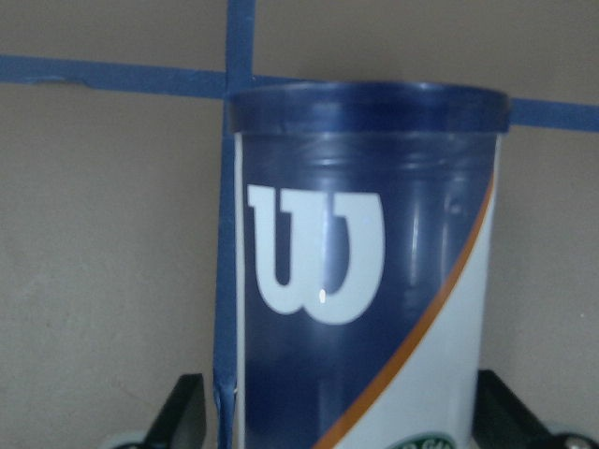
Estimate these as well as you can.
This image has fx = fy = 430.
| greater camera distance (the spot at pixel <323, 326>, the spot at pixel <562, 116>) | spot at pixel <562, 116> |
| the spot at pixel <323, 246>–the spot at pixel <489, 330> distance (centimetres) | 11.6 |
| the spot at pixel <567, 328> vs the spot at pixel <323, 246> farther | spot at pixel <567, 328> |
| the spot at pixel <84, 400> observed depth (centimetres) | 18.5 |
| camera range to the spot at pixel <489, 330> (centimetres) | 18.0 |
